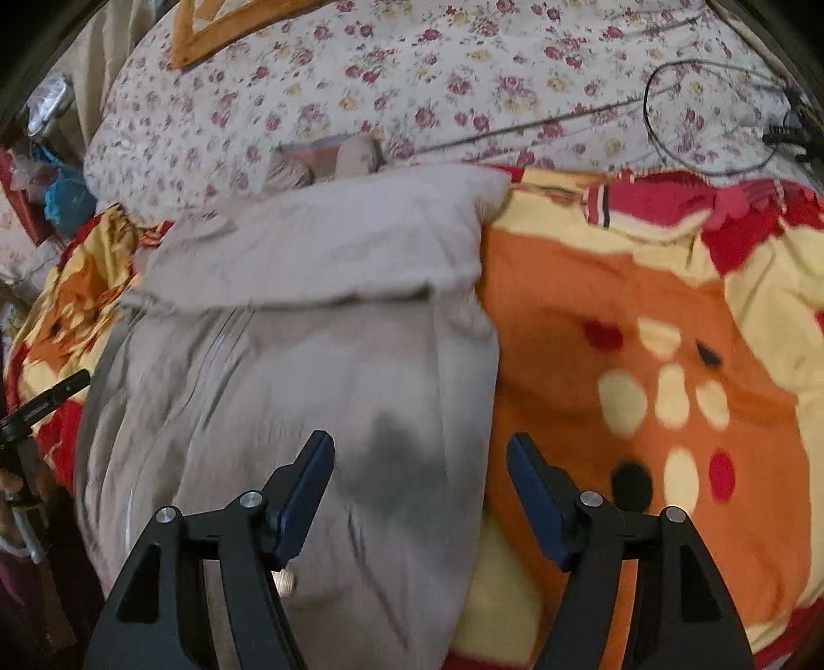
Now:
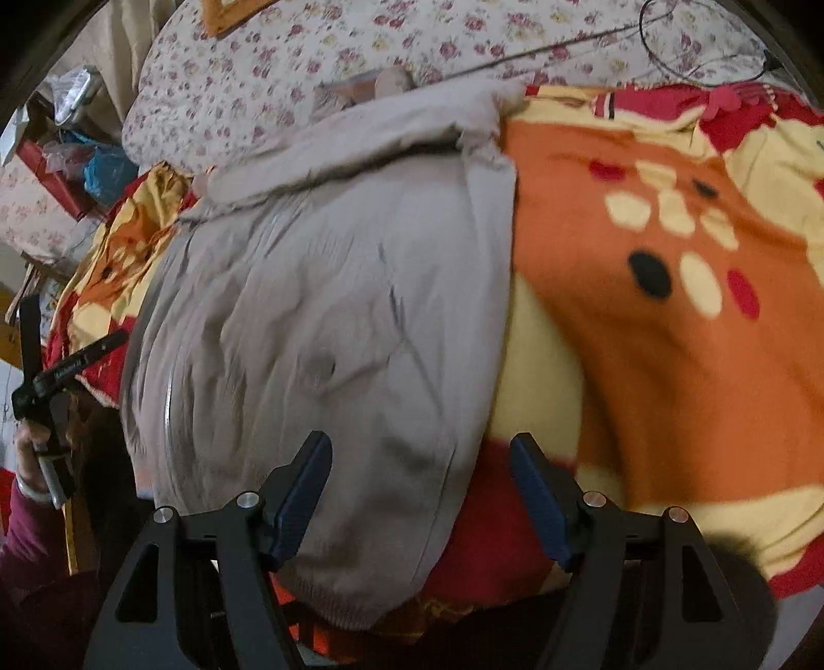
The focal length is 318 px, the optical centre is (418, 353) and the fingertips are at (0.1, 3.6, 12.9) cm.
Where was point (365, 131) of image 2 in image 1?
[318, 254]
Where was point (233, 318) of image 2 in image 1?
[179, 499]
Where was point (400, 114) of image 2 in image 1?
[361, 234]
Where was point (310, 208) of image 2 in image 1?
[254, 351]
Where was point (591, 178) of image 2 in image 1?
[584, 345]
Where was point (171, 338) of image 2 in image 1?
[118, 496]
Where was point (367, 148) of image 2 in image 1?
[319, 292]
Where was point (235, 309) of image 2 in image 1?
[180, 489]
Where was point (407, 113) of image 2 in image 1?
[370, 233]
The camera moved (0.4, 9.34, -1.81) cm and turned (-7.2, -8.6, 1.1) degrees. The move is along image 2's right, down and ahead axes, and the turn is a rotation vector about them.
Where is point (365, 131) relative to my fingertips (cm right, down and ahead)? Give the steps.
Same point in image 1: (318, 254)
Lens distortion: too large to triangulate
Depth by eye ≈ 21.7 cm
Right of the camera ≈ -4.4 cm
Down from the camera ≈ -18.7 cm
Offset = (right, down, depth) − fingertips = (-4.4, -18.7, 21.7) − (0.1, 3.6, 12.9) = (-4.5, -22.3, 8.8) cm
Between the fingers? no
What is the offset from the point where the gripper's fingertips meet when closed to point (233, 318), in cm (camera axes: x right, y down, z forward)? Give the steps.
Same point in image 1: (179, 499)
Lens distortion: too large to triangulate
Depth by eye ≈ 18.1 cm
Right of the camera ≈ -12.0 cm
Down from the camera ≈ -2.3 cm
Offset = (right, down, depth) − fingertips = (-12.0, -2.3, 18.1) − (0.1, 3.6, 12.9) = (-12.1, -5.9, 5.2) cm
Between the fingers? no
